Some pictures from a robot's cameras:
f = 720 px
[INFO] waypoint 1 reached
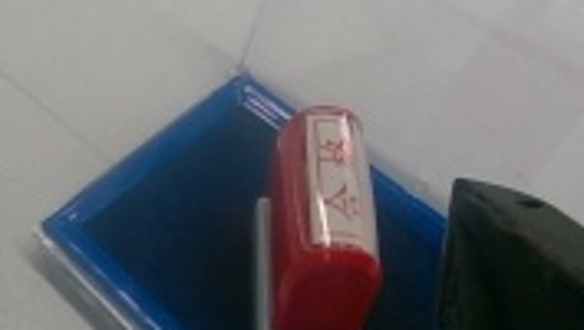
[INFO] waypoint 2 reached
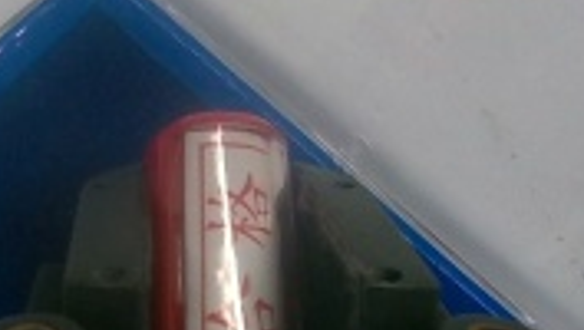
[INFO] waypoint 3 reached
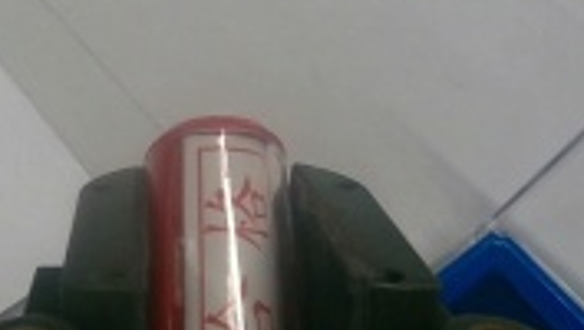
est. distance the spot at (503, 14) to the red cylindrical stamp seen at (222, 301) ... 20.3cm
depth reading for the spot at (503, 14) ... 26.5cm
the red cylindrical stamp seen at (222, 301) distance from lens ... 9.1cm
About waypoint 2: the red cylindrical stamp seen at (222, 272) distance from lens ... 9.3cm
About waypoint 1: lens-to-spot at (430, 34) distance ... 22.2cm
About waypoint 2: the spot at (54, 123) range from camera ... 13.2cm
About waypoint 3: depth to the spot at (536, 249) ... 22.0cm
